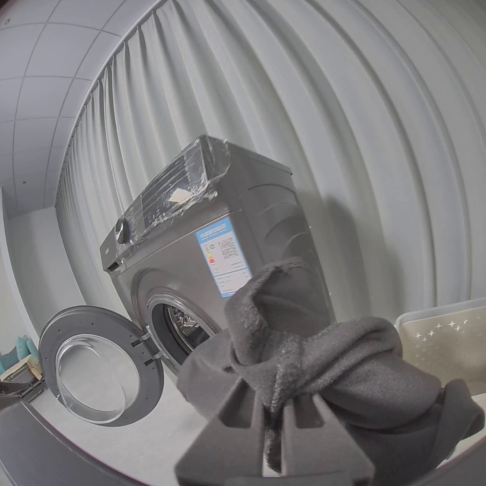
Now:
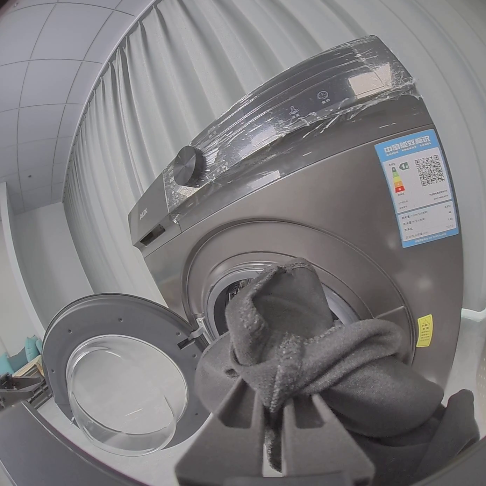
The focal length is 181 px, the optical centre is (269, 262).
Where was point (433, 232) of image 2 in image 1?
[237, 289]
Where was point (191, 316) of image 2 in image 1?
[141, 324]
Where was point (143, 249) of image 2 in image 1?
[109, 274]
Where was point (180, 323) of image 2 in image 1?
[133, 329]
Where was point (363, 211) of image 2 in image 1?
[198, 272]
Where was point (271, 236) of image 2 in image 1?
[165, 279]
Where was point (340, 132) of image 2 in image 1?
[178, 224]
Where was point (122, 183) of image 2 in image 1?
[107, 200]
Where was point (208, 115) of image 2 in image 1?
[174, 147]
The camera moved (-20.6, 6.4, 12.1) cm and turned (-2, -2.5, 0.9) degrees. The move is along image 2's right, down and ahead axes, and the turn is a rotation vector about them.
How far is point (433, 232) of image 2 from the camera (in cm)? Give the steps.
In image 1: (237, 289)
Lens distortion: too large to triangulate
Depth ~ 14.8 cm
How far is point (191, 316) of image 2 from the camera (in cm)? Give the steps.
In image 1: (141, 324)
Lens distortion: too large to triangulate
Depth ~ 41.5 cm
